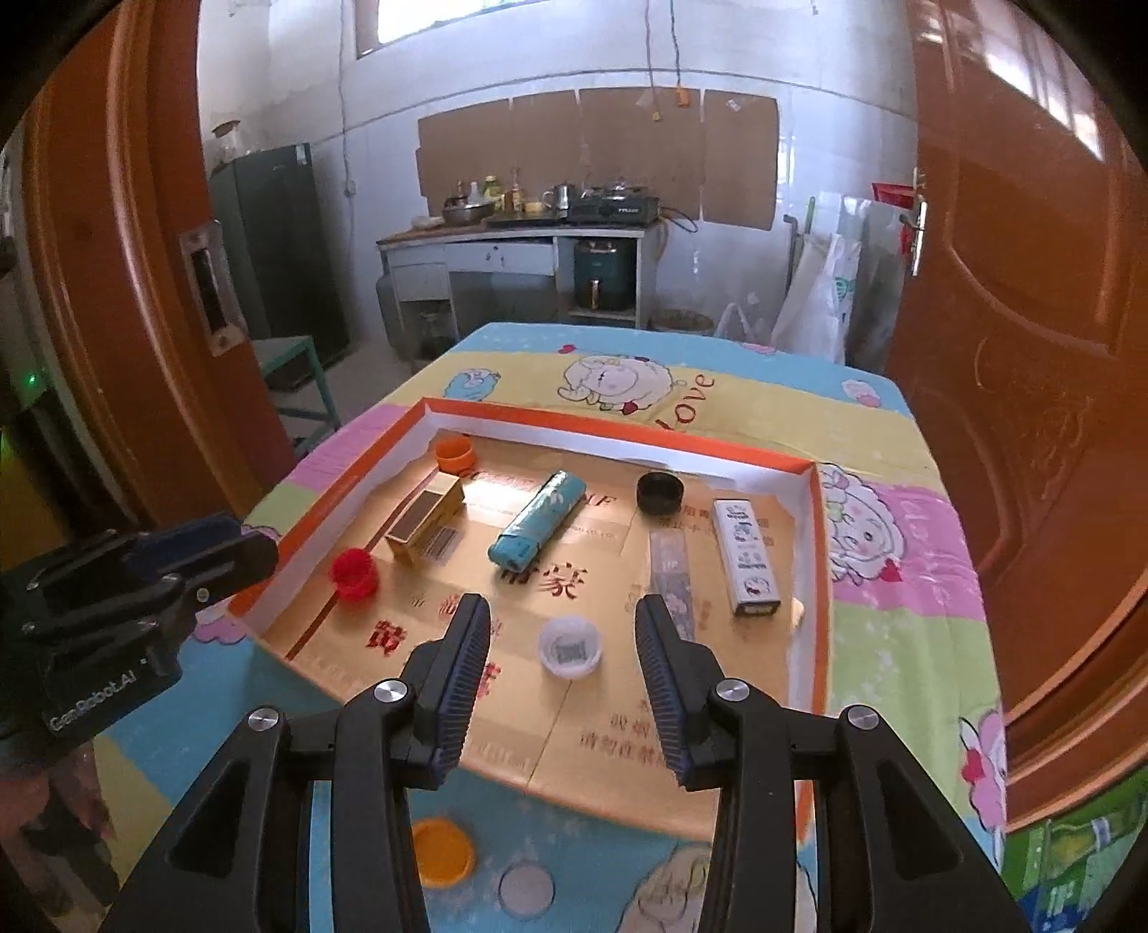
Where along the depth axis is the gold matchbox, counting from the camera?
[a] 25 centimetres
[b] 37 centimetres
-> a
Width across the white cap located at (569, 646), please. No need to be exact.
-> 3 centimetres
Which is closest to the camera between the shallow orange-rimmed box lid located at (819, 546) and the black cap located at (661, 494)?
[a] the shallow orange-rimmed box lid
[b] the black cap
-> a
quick check: the orange lid located at (442, 855) or the teal lighter closer to cam?
[a] the teal lighter
[b] the orange lid
-> b
Set the gripper width for the black cap located at (661, 494): how wide is it? No need to be exact.
-> 3 centimetres
